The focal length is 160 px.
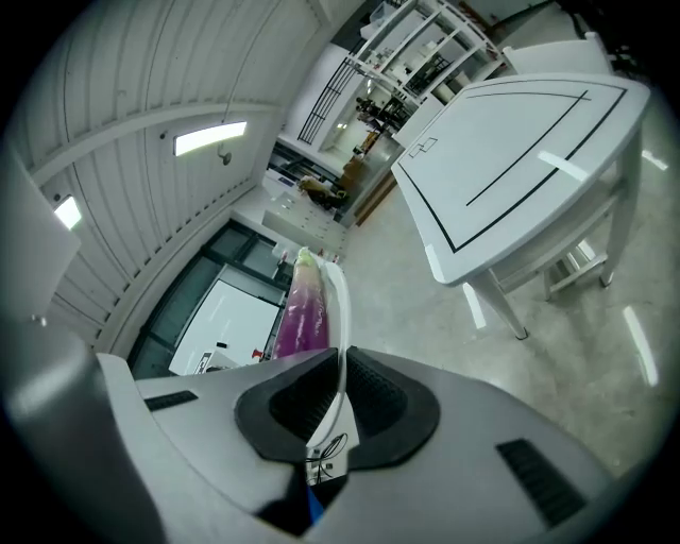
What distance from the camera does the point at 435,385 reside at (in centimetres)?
6.0

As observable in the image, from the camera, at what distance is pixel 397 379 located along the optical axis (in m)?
0.07

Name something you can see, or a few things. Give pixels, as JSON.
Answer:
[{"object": "table", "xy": [521, 150]}, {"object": "eggplant", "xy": [303, 309]}]

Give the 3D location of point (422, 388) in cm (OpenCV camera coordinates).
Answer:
(3.7, 5.5, 6.0)

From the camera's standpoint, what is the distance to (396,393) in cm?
6.2

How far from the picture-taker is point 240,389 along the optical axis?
57 mm

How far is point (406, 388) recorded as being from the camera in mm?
60

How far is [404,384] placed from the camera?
2.45 inches

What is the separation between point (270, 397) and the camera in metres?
0.06

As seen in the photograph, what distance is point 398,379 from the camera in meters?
0.07
